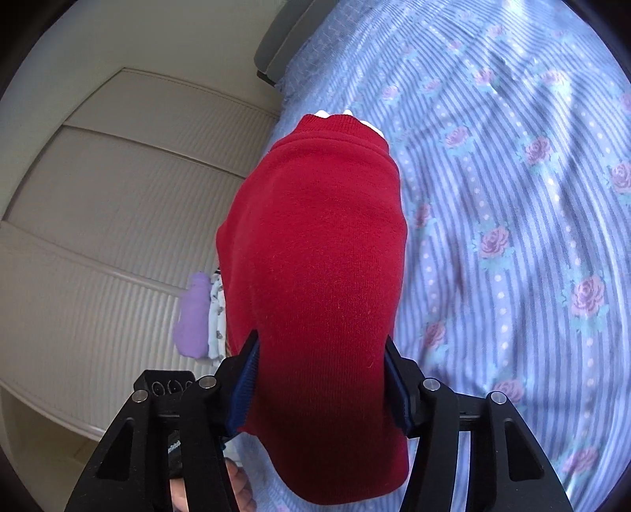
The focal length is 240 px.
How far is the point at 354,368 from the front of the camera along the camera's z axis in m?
0.085

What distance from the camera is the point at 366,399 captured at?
0.081m

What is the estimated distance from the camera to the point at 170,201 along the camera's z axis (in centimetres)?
125.6

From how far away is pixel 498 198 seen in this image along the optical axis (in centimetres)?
11.4

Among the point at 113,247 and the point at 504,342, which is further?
the point at 113,247

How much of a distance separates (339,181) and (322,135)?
0.033 meters

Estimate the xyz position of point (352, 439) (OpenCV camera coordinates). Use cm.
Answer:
(1.3, 6.5, 7.7)

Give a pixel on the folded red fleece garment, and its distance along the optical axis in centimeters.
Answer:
(320, 256), 9.7 centimeters

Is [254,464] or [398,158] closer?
[398,158]

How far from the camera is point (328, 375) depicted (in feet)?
0.276

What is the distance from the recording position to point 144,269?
1.081 meters

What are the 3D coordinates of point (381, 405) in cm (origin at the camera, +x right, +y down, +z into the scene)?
(2.4, 5.3, 8.2)

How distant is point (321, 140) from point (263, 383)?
121 millimetres

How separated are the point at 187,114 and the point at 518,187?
212.4 cm

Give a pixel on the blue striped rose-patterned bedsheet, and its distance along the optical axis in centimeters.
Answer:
(513, 221), 10.5 centimeters

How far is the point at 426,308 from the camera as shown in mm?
148

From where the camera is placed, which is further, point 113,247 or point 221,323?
point 113,247

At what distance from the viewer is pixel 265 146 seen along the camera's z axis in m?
1.752

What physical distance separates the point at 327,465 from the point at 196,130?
2.003 metres
